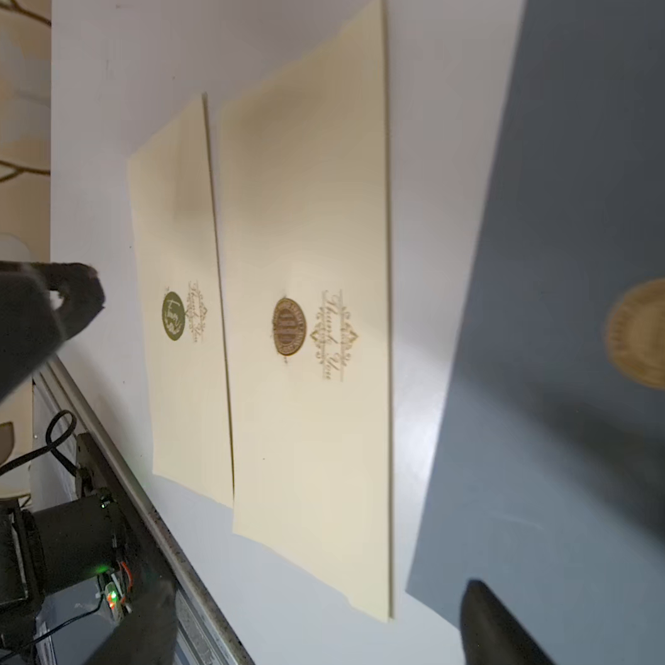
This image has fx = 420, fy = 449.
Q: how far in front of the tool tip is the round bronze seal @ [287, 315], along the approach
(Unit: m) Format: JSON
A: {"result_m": 0.130}
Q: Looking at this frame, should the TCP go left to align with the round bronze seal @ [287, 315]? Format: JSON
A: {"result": true}
